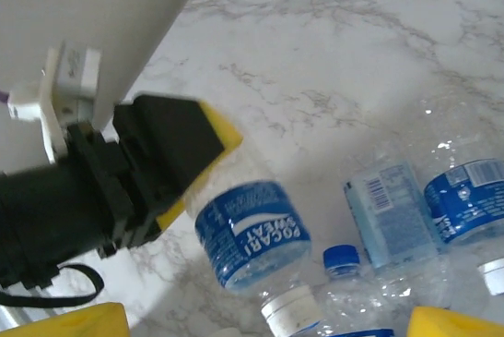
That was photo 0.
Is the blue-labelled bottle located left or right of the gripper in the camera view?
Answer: right
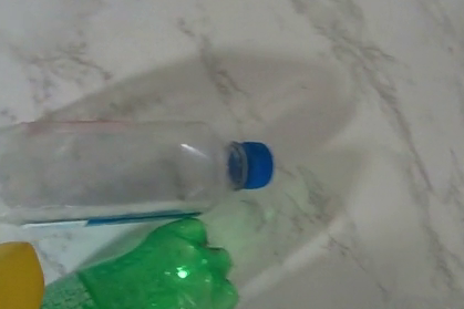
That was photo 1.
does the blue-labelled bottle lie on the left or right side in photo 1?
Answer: left
